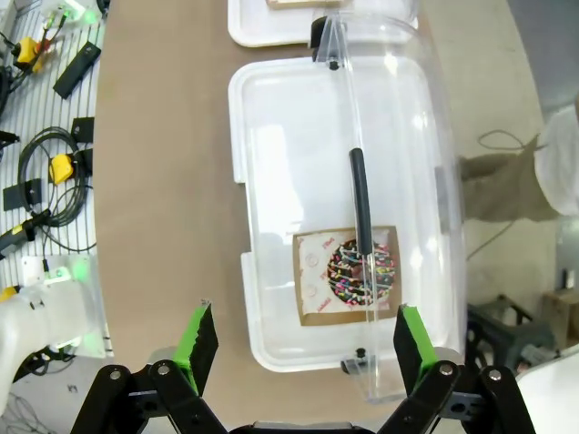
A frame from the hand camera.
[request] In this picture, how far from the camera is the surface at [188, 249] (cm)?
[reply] 48.0
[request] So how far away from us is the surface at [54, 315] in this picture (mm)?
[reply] 501
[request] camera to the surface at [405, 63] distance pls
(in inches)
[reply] 12.1
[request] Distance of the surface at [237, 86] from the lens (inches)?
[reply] 17.9
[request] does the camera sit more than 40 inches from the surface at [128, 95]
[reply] no
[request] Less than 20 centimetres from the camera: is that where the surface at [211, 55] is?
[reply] no
